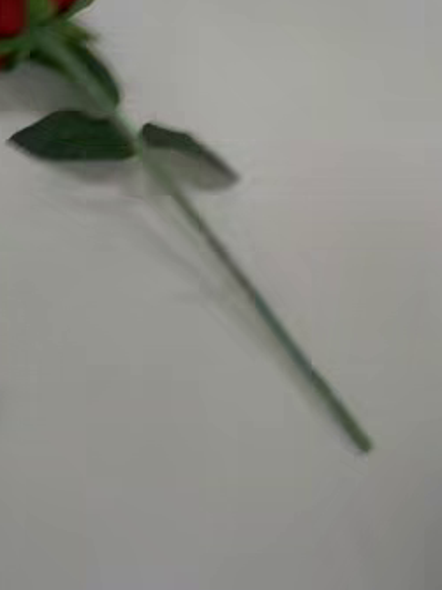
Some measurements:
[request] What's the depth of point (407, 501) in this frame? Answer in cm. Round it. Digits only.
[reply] 35
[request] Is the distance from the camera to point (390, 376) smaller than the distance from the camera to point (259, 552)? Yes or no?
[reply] no
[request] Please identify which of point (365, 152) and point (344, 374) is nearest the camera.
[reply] point (344, 374)
